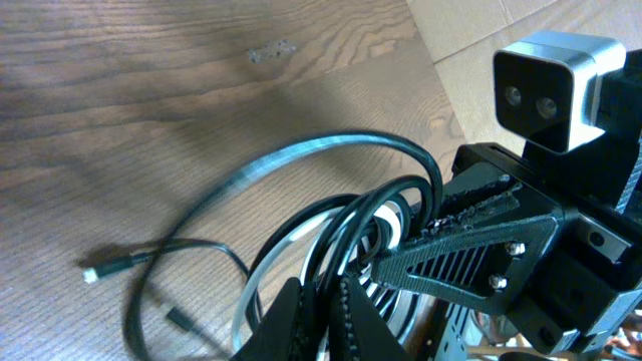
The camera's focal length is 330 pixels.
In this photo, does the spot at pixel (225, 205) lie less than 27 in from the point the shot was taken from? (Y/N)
Y
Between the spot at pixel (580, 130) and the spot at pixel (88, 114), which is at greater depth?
the spot at pixel (88, 114)
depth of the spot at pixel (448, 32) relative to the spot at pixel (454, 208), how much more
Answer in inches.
22.3 in
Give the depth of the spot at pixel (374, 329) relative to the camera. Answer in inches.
2.5 in
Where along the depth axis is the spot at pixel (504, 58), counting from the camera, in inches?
5.6 in
